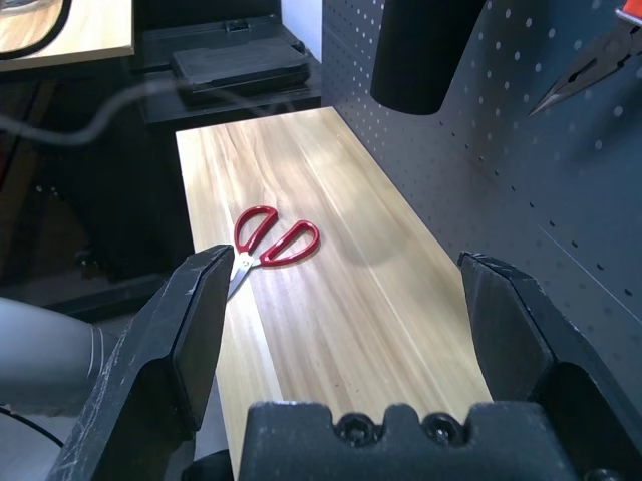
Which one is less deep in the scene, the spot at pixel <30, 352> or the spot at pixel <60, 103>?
spot at pixel <30, 352>

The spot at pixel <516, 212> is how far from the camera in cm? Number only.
35.6

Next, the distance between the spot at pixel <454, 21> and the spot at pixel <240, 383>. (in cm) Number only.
34.0

